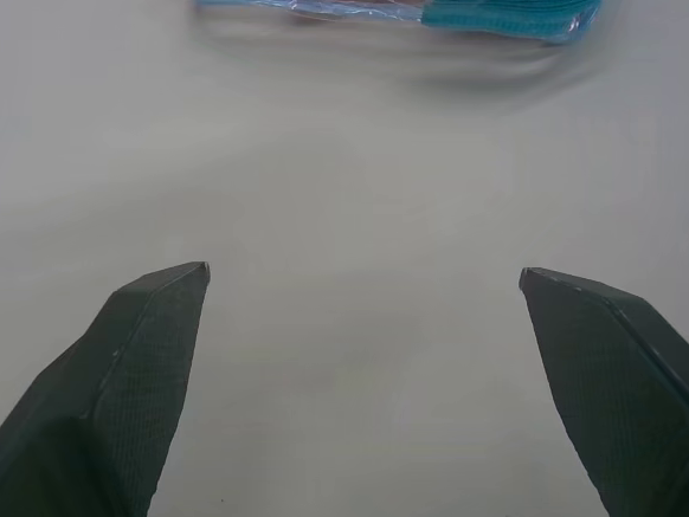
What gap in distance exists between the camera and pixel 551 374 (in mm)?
89

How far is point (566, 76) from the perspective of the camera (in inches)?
7.36

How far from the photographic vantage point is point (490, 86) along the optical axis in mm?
189

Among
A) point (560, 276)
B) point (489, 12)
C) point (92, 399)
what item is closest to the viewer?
point (92, 399)

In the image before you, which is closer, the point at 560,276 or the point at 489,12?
the point at 560,276

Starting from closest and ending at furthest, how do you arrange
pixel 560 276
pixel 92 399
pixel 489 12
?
pixel 92 399 < pixel 560 276 < pixel 489 12

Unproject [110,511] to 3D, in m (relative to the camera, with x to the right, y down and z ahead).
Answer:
(-0.031, 0.034, 0.061)

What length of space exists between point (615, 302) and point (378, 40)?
16.5 centimetres

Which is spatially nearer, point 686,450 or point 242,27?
point 686,450

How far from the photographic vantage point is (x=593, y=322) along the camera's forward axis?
7.5 cm

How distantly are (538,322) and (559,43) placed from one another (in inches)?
5.87

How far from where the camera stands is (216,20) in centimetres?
22.4

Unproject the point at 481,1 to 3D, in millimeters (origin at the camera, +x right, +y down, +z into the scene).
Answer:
(55, -103, 184)

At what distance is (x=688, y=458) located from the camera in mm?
58

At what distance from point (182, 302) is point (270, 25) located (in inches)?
6.96

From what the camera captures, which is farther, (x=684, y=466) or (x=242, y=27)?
(x=242, y=27)

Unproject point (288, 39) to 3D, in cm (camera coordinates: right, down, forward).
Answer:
(-2.6, -10.1, 21.0)

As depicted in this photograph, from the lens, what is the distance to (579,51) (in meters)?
0.190

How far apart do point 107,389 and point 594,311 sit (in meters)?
0.073

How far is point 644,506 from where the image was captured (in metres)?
0.064

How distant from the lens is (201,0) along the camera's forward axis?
231 millimetres

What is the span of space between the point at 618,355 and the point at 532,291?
0.096ft
